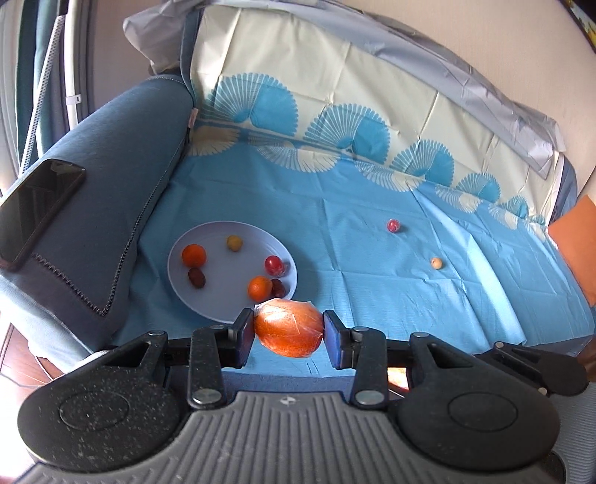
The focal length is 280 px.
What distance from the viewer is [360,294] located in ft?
1.53

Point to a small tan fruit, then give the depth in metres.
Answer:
(436, 264), 0.565 metres

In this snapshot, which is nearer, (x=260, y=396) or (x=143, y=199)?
(x=260, y=396)

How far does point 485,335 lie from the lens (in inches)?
18.20

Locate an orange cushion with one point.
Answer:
[574, 252]

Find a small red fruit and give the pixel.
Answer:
(393,225)

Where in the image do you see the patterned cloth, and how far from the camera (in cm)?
(373, 297), 47.0 cm

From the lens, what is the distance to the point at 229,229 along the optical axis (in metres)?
0.47

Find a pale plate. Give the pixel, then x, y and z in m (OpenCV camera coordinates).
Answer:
[219,308], at (-0.098, 0.084, 0.371)

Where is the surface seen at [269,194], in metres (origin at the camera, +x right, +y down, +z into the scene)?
(-0.046, -0.118, 0.599)

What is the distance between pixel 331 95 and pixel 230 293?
600 millimetres

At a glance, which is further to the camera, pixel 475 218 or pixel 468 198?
pixel 468 198

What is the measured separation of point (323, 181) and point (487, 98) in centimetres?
68.7

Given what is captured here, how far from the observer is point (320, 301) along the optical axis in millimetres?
439

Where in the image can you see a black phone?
(37, 208)

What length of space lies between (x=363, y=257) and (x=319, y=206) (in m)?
0.16

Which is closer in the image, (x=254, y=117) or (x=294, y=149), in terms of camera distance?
(x=254, y=117)

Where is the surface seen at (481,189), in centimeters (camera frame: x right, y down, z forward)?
(75.7, -23.3, 88.7)

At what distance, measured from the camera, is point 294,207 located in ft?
1.94

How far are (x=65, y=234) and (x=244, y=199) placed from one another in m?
0.38

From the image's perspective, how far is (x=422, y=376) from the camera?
68 mm

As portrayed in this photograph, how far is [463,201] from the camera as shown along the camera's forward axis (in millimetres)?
855

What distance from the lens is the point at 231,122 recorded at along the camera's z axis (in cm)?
69.1
